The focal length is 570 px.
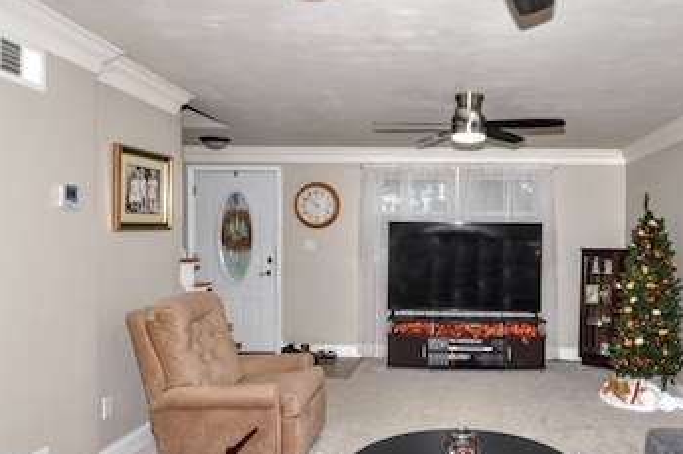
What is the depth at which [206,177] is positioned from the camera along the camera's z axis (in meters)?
7.04

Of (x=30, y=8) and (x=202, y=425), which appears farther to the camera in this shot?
(x=202, y=425)

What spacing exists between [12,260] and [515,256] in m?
4.64

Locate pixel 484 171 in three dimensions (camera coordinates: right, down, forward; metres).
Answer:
(1.65, -0.63, 6.33)

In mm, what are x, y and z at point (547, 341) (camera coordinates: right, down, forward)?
(2339, 1302, 6054)

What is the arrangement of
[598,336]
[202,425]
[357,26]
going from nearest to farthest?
[357,26] → [202,425] → [598,336]

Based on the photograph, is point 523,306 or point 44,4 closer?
point 44,4

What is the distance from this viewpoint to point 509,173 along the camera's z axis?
629 centimetres

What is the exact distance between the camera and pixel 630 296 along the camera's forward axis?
446 cm

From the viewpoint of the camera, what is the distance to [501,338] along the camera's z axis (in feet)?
18.8

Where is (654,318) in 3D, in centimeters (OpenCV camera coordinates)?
(261, 76, 432)

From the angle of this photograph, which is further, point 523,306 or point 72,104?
point 523,306

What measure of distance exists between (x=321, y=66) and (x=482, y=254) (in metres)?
3.35

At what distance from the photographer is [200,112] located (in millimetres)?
4961

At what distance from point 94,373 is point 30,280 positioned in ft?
2.34

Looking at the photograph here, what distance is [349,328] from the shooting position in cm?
668

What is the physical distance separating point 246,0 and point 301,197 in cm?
427

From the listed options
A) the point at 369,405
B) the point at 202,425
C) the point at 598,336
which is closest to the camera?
the point at 202,425

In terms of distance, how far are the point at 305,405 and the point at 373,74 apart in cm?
207

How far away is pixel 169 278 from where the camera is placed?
4274 millimetres

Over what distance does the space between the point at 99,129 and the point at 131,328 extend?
1155mm

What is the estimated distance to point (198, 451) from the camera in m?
3.36

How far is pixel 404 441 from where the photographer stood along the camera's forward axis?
2464 millimetres
